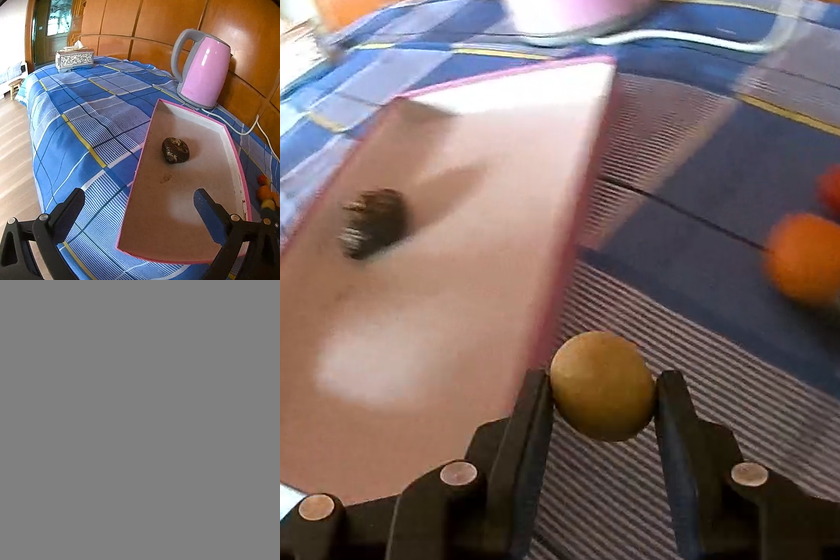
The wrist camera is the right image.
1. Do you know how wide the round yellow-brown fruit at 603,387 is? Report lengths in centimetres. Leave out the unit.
2.4
